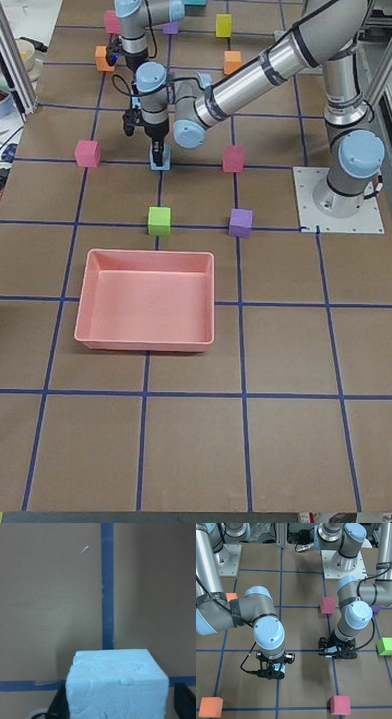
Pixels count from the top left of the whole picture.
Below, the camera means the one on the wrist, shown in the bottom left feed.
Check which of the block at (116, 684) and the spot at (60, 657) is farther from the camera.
spot at (60, 657)
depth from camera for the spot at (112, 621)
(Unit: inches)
6.4
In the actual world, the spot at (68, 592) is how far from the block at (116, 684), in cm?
8.6
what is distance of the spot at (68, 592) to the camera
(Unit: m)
0.158
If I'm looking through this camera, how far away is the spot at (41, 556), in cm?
15.4
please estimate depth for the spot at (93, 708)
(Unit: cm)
10.9
